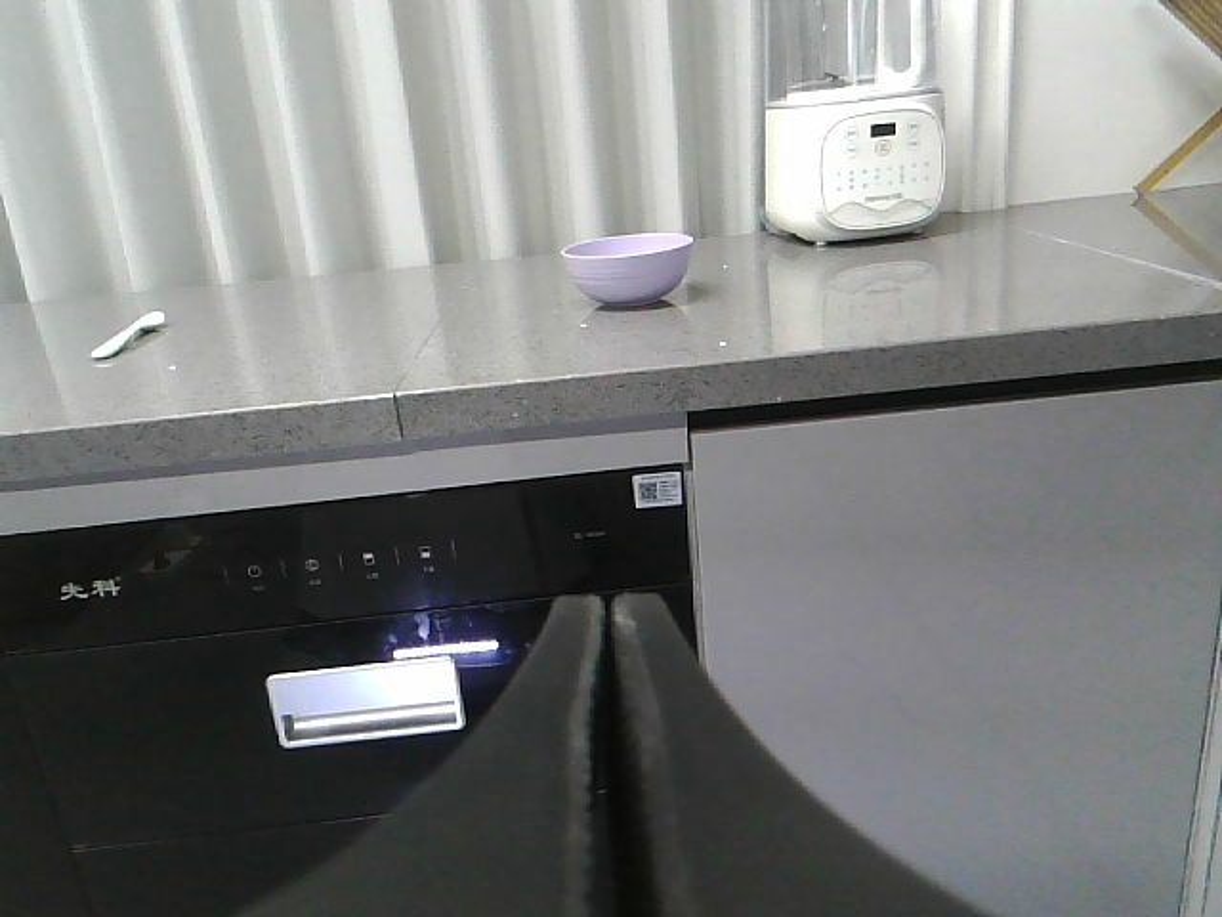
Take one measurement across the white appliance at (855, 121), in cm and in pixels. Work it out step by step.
Real size ≈ 20.9 cm
Endpoints: (766, 121), (942, 121)
Size in the image = 942 - 766 = 176 px
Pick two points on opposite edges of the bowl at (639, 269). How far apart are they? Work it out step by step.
Real size ≈ 11.7 cm
Endpoints: (568, 269), (686, 269)
Size in the image = 686 - 568 = 118 px
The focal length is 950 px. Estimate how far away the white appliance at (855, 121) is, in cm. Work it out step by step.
Distance from the camera = focal length · real size / size in the image = 950 · 20.9 / 176 = 112.8 cm
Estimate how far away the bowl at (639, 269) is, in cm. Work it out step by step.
Distance from the camera = focal length · real size / size in the image = 950 · 11.7 / 118 = 94.2 cm
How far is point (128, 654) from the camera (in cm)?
82.7
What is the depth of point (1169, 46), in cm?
129.1
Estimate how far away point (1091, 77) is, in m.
1.302
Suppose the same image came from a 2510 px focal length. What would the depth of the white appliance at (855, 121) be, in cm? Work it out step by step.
Distance from the camera = focal length · real size / size in the image = 2510 · 20.9 / 176 = 298.1 cm
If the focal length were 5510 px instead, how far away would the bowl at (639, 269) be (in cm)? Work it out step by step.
Distance from the camera = focal length · real size / size in the image = 5510 · 11.7 / 118 = 546.3 cm
